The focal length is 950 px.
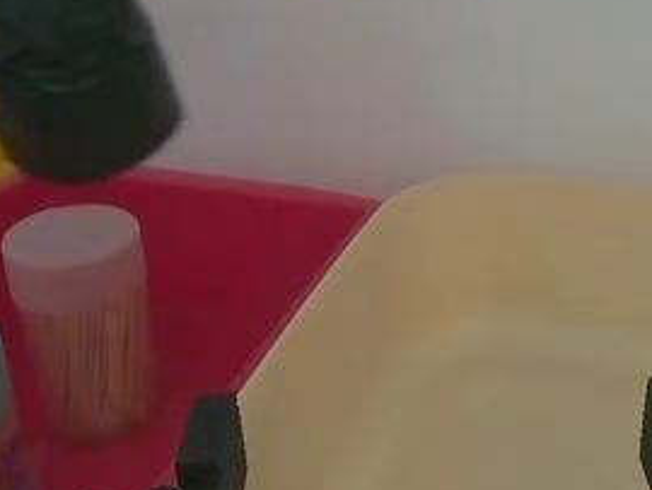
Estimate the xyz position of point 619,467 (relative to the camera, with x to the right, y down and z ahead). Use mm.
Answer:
(112, 85, 355)

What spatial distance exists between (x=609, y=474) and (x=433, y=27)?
7.66 inches

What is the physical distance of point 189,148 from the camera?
0.473 metres

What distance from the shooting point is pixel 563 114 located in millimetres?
394

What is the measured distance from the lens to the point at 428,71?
40.8 cm

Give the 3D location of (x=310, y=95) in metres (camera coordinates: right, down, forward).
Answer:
(-0.007, -0.068, 0.435)

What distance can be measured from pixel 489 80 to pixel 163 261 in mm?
169

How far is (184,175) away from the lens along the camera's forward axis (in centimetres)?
43.5

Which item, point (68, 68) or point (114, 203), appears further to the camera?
point (114, 203)

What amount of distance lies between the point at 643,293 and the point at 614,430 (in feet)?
0.203

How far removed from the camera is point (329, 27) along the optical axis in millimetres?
416

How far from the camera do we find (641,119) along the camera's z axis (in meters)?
0.382

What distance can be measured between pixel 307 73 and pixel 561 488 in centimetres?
21.1

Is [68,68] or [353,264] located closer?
[68,68]

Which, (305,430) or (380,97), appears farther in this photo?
(380,97)

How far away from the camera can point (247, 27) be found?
0.431 meters

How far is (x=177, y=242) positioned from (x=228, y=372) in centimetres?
6.6

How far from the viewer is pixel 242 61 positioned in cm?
44.0

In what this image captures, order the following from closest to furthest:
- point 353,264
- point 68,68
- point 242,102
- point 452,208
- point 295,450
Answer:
point 68,68 → point 295,450 → point 353,264 → point 452,208 → point 242,102

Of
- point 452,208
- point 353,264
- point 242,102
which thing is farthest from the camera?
point 242,102

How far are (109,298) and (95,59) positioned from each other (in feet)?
0.456

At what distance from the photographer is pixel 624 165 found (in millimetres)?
394

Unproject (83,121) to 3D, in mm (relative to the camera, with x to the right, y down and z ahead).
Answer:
(-59, -30, 237)
